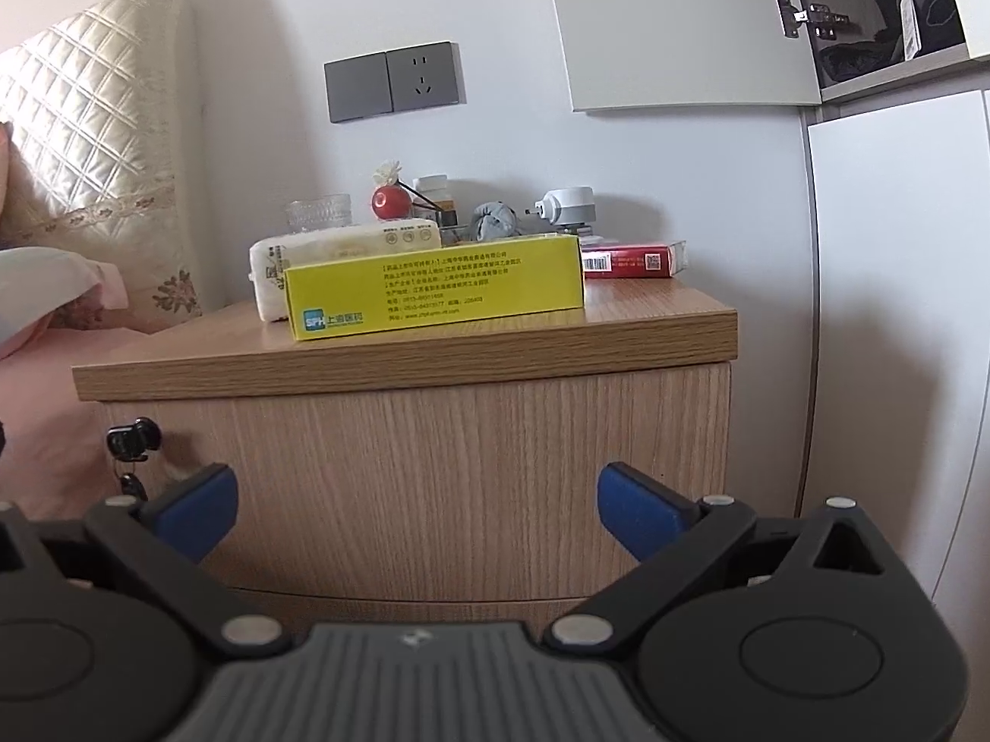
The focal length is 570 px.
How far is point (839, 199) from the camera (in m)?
0.528
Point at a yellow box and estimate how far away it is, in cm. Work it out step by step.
Location: (512, 275)
Edge pixels: (288, 303), (581, 268)
Apparent size = √((581 − 288)² + (303 − 268)²) = 295 px
True size ≈ 15.6 cm
Depth = focal length × true size / apparent size = 570 × 15.6 / 295 = 30.1 cm
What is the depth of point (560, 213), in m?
0.617
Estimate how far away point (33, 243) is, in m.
0.650
